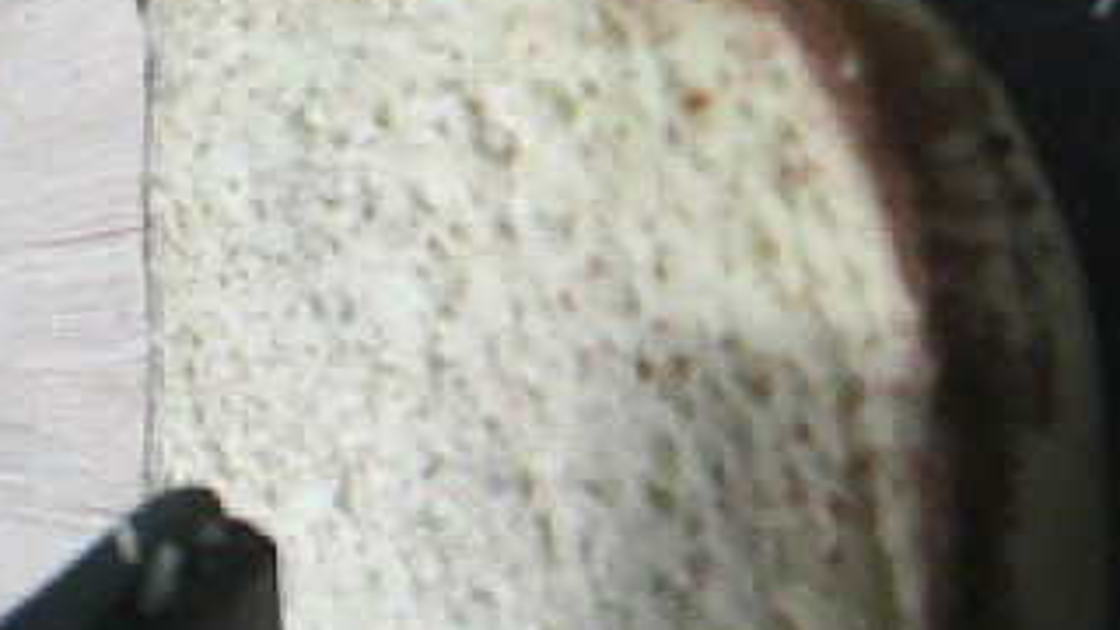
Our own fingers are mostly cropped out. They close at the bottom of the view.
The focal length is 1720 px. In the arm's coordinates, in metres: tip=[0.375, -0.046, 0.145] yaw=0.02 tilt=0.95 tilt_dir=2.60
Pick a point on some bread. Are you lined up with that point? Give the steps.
Bread: at (617, 313)
Going straight down, the gripper lands at: (863, 590)
Offset right in the image ≈ -0.028 m
Offset up in the image ≈ 0.020 m
Image right, in the arm's axes = (cos(yaw), sin(yaw)) = (cos(0.02), sin(0.02)) = (1.000, 0.020)
Image up, in the arm's axes = (-sin(yaw), cos(yaw)) = (-0.020, 1.000)
Move = offset right · image right + offset up · image up = -0.028 · (1.000, 0.020) + 0.020 · (-0.020, 1.000) = (-0.028, 0.019) m
New position = tip + move = (0.375, -0.046) + (-0.028, 0.019) = (0.347, -0.027) m
Distance to move = √((-0.028)² + 0.019²) = 0.034 m
Lined up (within 0.02 m)? 0.034 ≥ 0.02, so no
